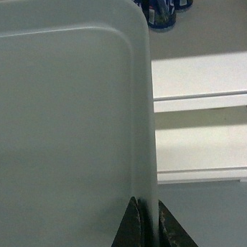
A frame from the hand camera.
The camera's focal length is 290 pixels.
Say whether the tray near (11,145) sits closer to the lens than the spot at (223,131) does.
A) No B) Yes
B
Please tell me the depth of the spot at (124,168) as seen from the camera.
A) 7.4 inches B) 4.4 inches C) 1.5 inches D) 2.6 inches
B
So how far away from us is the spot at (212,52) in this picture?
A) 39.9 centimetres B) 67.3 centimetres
B
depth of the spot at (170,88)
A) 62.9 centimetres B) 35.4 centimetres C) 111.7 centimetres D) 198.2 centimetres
A
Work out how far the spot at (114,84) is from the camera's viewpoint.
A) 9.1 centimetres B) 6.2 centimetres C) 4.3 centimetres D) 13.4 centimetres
D
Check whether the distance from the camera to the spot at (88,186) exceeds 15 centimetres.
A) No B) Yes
A
